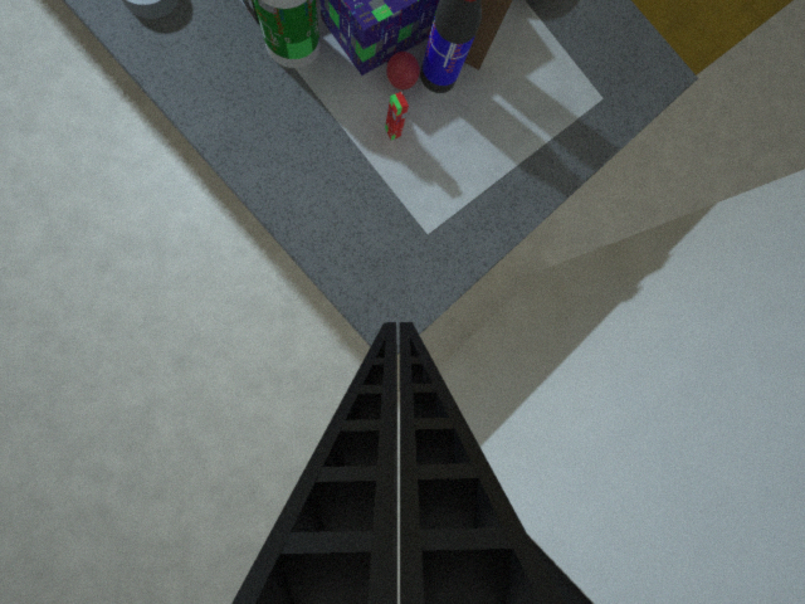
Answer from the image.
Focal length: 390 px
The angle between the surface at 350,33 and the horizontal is 90°.
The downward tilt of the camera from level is 80°.
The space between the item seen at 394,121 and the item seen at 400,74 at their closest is 1.5 inches.
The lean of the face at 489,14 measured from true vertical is 0°.
